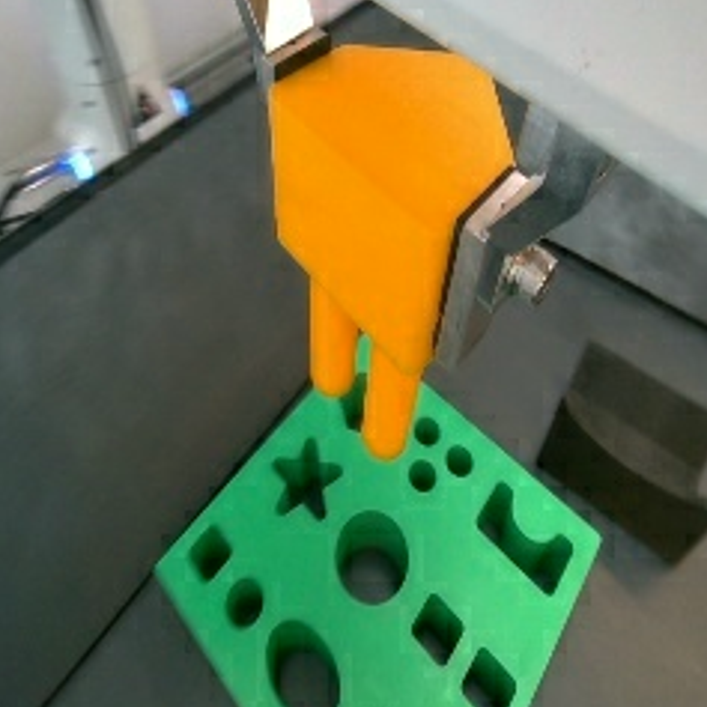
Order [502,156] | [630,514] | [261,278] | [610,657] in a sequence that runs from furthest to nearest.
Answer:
[261,278] → [630,514] → [610,657] → [502,156]

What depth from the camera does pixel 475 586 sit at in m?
0.324

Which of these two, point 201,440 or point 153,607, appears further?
point 201,440

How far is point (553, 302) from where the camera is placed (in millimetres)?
530

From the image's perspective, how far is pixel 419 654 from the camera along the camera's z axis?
11.91 inches

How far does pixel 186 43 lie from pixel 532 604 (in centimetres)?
95.6

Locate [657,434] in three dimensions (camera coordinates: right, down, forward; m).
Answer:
(0.277, 0.055, 0.428)

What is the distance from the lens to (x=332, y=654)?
30.3cm

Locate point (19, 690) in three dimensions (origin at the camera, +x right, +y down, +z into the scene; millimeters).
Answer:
(-234, 177, 321)

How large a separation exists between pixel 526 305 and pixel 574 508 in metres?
0.185

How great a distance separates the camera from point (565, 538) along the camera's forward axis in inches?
13.46

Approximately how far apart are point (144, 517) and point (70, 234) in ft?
0.582

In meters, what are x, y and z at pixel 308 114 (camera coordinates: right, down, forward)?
(-0.012, -0.049, 0.127)

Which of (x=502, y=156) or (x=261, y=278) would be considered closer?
(x=502, y=156)

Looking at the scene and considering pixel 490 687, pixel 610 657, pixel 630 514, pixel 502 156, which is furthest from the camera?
pixel 630 514

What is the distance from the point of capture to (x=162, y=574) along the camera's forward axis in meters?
0.329

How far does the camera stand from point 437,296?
0.122m

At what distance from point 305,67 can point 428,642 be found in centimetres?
31.3

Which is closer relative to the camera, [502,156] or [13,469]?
[502,156]

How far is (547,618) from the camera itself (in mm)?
312

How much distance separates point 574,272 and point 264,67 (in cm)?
51.1

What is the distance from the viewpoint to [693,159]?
0.062 metres

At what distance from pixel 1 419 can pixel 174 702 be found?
0.639 feet
